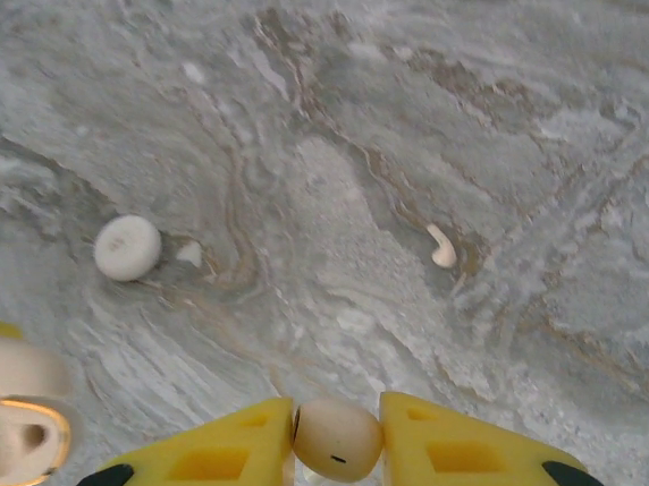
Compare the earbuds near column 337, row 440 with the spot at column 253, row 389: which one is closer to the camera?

earbuds near column 337, row 440

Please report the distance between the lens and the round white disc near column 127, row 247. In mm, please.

319

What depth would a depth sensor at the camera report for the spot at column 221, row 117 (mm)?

374

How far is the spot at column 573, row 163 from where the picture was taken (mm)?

295

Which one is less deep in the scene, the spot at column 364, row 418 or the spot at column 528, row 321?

spot at column 364, row 418

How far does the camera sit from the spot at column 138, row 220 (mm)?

328

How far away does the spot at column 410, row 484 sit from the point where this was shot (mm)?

60

